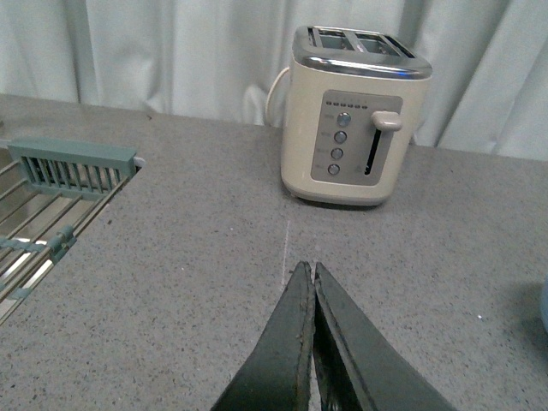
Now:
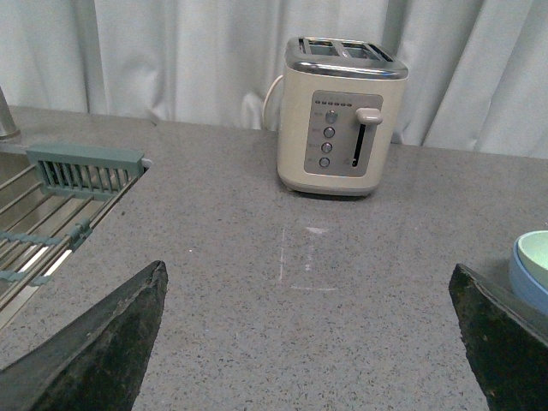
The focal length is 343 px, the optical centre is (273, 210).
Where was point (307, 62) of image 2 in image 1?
[318, 57]
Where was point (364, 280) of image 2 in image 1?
[376, 308]
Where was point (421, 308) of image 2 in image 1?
[441, 344]
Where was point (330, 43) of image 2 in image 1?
[342, 33]
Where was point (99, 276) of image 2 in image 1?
[79, 298]
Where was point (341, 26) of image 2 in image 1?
[354, 14]
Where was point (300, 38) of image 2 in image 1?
[310, 28]
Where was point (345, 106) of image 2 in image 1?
[360, 108]
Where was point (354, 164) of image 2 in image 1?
[367, 172]
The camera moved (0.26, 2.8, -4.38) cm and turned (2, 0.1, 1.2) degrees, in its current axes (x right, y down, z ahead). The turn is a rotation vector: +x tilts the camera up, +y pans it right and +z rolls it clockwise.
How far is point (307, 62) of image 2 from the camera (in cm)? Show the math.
Same point in image 1: (318, 57)
Lens distortion: small
With the camera's turn undone = (318, 57) rotated by (-2, -0.1, -1.2) degrees = (314, 70)
Parallax in y = 70 - 62 = 8 px, too small to triangulate
Depth ≈ 40.4 cm
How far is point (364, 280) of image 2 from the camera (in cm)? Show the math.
Same point in image 1: (376, 308)
Lens distortion: small
With the camera's turn undone = (376, 308) rotated by (-2, -0.1, -1.2) degrees = (379, 319)
Parallax in y = 319 - 280 = 39 px
Pixels from centre = 319 - 210 = 109 px
Depth = (focal length * move down - pixels from centre * move ahead) / parallax = (343 * 2.8 - 109 * (-4.38)) / 39 = (960.4 - (-477.42)) / 39 = 1437.82 / 39 = 36.9 cm
